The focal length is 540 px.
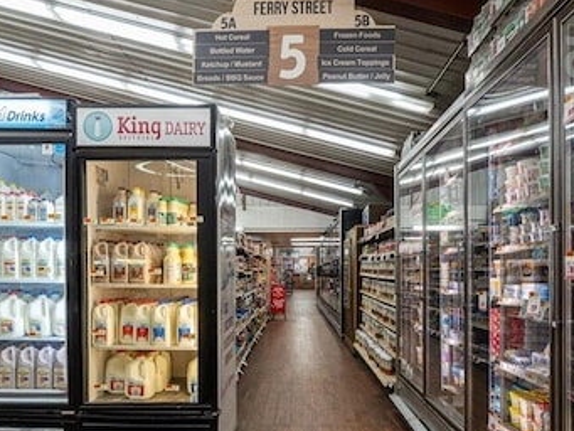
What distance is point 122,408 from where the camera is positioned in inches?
141

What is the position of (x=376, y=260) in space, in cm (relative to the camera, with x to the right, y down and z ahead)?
(136, 69, 814)

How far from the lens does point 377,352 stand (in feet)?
22.8

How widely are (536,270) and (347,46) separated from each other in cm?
272

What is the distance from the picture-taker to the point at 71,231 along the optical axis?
3.74 meters

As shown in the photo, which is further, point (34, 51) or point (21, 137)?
point (34, 51)

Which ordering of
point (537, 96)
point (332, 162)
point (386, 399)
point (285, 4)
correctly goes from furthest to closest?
point (332, 162), point (386, 399), point (285, 4), point (537, 96)

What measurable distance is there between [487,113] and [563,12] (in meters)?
1.20

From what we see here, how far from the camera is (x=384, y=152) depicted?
956cm

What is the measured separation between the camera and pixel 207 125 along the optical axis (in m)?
3.73

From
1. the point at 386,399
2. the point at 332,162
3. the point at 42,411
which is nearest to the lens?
the point at 42,411

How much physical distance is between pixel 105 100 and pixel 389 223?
679cm

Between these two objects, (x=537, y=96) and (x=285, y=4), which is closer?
(x=537, y=96)

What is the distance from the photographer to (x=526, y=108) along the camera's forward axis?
9.97 feet

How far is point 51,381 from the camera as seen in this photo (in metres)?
3.92

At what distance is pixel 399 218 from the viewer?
6012 mm

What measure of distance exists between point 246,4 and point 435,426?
3798 mm

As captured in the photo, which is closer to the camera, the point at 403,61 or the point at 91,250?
the point at 91,250

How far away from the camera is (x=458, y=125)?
3.74 metres

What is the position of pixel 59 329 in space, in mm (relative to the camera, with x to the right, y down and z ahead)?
(-1666, 846, 4018)

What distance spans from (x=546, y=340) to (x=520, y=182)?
836 millimetres

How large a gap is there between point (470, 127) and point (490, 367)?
1.49 m

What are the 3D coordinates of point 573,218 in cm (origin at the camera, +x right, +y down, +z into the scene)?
(117, 1, 216)
